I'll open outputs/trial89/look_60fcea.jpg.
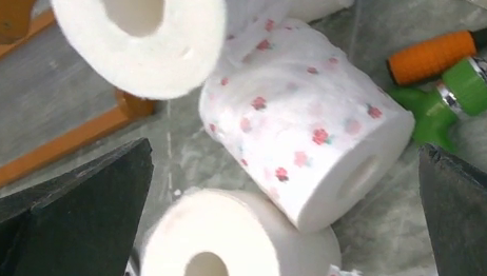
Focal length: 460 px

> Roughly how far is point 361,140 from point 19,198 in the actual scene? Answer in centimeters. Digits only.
19.8
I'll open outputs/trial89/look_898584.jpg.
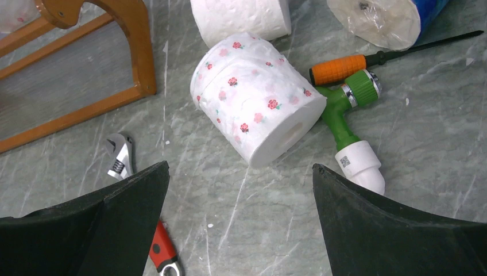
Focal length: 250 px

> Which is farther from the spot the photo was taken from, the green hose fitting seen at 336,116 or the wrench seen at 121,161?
wrench
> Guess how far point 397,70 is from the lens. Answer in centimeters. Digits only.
29.5
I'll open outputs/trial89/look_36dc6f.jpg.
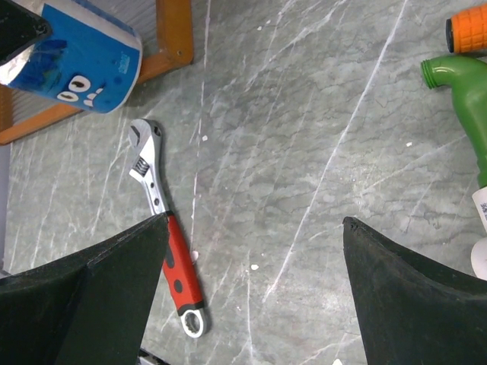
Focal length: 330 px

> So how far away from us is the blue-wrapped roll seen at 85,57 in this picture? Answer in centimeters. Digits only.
33.9
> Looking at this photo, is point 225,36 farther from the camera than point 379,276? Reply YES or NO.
YES
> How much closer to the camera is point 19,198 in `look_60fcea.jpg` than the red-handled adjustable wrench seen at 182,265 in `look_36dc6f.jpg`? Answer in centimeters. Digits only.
24.7
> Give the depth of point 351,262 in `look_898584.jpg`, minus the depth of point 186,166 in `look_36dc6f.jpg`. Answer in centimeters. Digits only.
-27.9
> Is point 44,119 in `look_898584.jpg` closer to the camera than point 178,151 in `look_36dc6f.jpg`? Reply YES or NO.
NO
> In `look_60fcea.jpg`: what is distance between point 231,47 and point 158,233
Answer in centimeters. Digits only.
15.1
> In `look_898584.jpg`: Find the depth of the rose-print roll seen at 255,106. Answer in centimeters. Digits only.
23.6
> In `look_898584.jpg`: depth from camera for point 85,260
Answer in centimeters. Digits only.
7.5
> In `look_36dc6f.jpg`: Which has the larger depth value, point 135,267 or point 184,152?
point 184,152
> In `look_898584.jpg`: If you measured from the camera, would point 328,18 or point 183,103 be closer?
point 328,18
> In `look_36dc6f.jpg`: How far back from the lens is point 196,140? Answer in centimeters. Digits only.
36.2
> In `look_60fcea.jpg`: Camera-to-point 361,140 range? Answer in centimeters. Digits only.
26.3
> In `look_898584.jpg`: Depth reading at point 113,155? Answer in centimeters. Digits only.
40.4
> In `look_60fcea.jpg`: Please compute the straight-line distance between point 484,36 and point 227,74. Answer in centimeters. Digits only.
18.6
